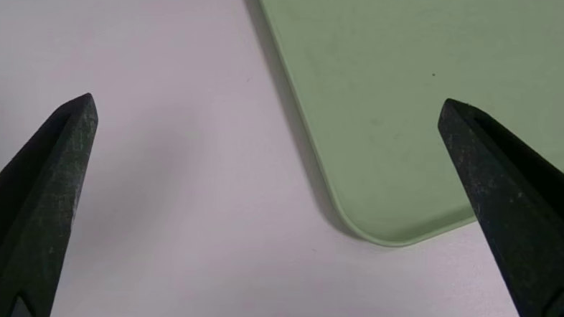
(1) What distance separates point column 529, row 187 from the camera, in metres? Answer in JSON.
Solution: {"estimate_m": 0.10}
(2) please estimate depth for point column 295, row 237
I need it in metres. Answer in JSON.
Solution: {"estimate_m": 0.27}
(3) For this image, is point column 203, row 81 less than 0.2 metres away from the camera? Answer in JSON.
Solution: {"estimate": false}
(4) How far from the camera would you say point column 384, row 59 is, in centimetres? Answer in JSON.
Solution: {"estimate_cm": 29}
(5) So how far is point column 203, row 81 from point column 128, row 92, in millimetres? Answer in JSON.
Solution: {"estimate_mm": 45}
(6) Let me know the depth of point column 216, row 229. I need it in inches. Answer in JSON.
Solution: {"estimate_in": 10}
